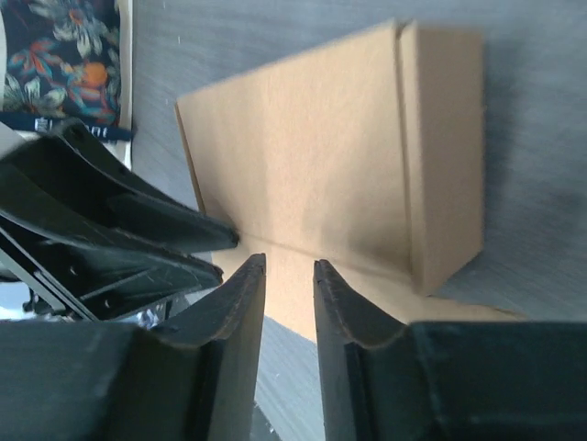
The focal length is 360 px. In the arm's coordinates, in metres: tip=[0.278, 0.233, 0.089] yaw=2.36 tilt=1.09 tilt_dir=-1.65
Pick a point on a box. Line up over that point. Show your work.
Box: at (339, 152)
Spot straight below the gripper: (395, 242)
Error right in the picture ~ 0.011 m, ignoring height (the point only appears left of the landing spot because of the viewpoint)
Error up in the picture ~ 0.046 m
Picture right, in the arm's axes = (cos(yaw), sin(yaw)) = (cos(2.36), sin(2.36)) = (-0.710, 0.704)
Picture up, in the arm's axes = (-sin(yaw), cos(yaw)) = (-0.704, -0.710)
Move = error right * picture right + error up * picture up = 0.011 * (-0.710, 0.704) + 0.046 * (-0.704, -0.710) = (-0.040, -0.025) m
Target = tip + move = (0.278, 0.233) + (-0.040, -0.025) = (0.238, 0.208) m
Distance to move = sqrt((-0.040)**2 + (-0.025)**2) = 0.047 m
Lined up before the move (within 0.02 m)? 0.047 >= 0.02, so no
